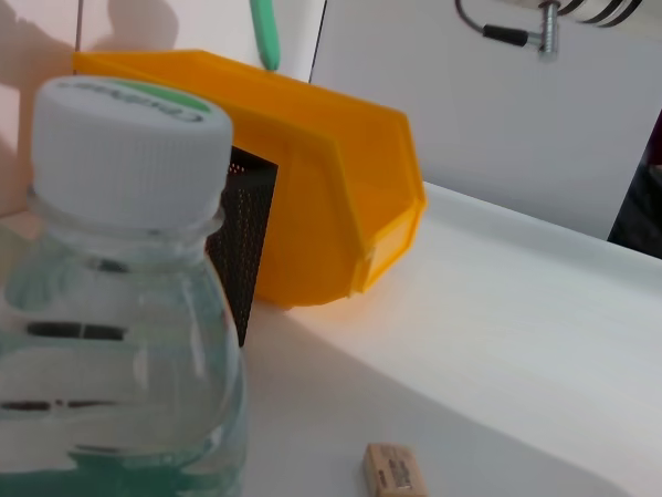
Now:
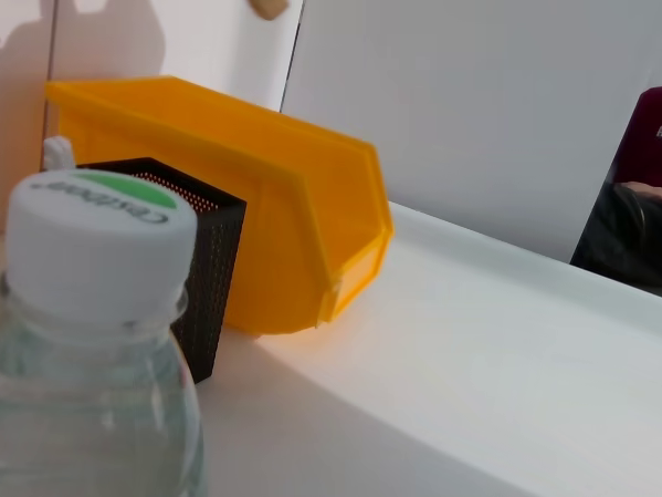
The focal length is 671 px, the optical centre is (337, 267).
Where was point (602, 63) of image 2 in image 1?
[640, 32]
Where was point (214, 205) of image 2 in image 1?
[244, 169]
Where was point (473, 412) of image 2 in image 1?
[512, 383]
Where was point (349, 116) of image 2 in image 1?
[378, 94]
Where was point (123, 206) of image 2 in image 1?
[155, 105]
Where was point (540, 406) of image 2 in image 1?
[582, 379]
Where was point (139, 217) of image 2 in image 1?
[173, 115]
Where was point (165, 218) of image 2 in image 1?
[199, 118]
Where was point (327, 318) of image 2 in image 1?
[360, 288]
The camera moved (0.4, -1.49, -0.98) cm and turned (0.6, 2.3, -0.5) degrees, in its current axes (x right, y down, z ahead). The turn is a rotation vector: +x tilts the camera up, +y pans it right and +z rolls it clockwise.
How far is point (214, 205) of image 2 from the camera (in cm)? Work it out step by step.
Match in image 1: (244, 169)
Lens distortion: small
Corrected for the turn = (244, 169) rotated by (-0.6, -2.3, 0.5) degrees = (217, 175)
Disparity in y = 175 − 205 = -30 px
Pixels from centre = 175 − 267 = -92 px
Depth = (focal length × move down − pixels from centre × move ahead) ÷ disparity = (671 × (-1.49) − (-92) × (-0.98)) ÷ (-30) = (-999.79 − 90.16) ÷ (-30) = -1089.95 ÷ (-30) = 36.3 cm
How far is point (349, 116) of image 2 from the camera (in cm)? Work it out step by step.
Match in image 1: (378, 94)
Lens distortion: small
Corrected for the turn = (378, 94) rotated by (-0.6, -2.3, 0.5) degrees = (352, 102)
Disparity in y = 102 − 116 = -14 px
Pixels from centre = 102 − 267 = -165 px
Depth = (focal length × move down − pixels from centre × move ahead) ÷ disparity = (671 × (-1.49) − (-165) × (-0.98)) ÷ (-14) = (-999.79 − 161.7) ÷ (-14) = -1161.49 ÷ (-14) = 83.0 cm
